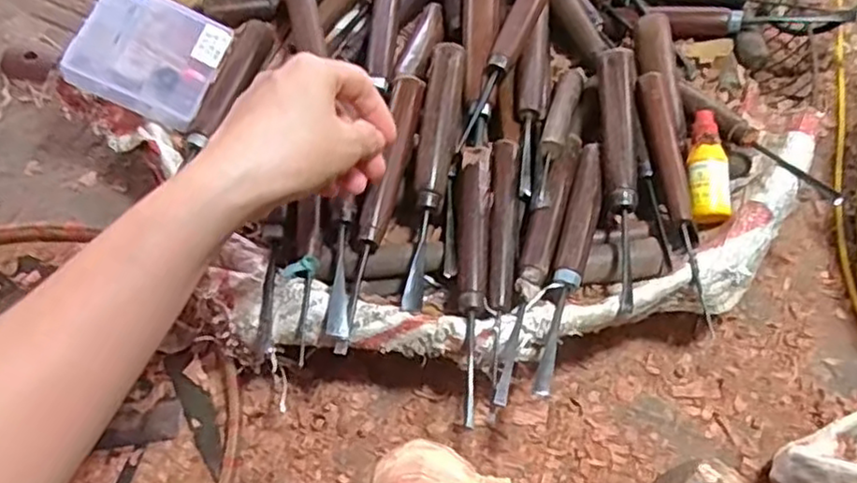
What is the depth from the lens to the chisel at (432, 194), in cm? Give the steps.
Opposite edges: (454, 43), (410, 312)
True span across the view ≈ 17.1 cm
Span in pixels = √((454 − 410)² + (312 − 43)²) = 273 px
Focal length ≈ 680 px
Depth = focal length × true span ÷ span in pixels = 680 × 17.1 ÷ 273 = 42.6 cm
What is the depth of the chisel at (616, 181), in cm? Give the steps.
Opposite edges: (615, 48), (623, 314)
True span across the view ≈ 17.0 cm
Span in pixels = √((623 − 615)² + (314 − 48)²) = 266 px
Depth = focal length × true span ÷ span in pixels = 680 × 17.0 ÷ 266 = 43.5 cm
